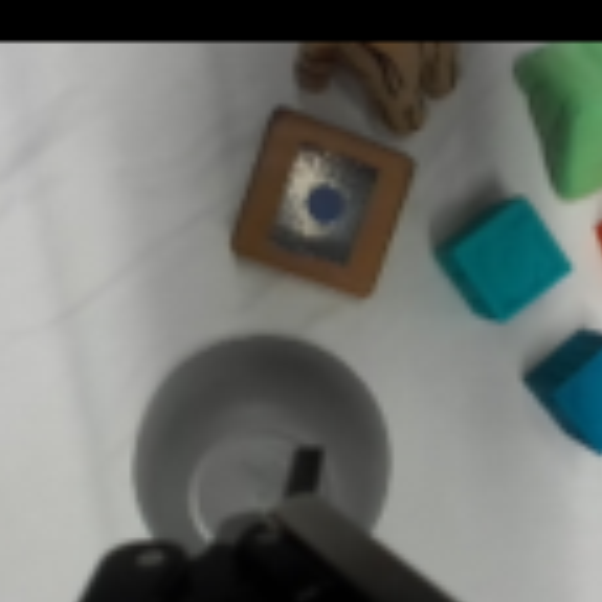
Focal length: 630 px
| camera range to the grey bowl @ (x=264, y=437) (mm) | 368 |
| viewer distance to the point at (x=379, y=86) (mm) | 398 |
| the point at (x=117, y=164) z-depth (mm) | 430 |
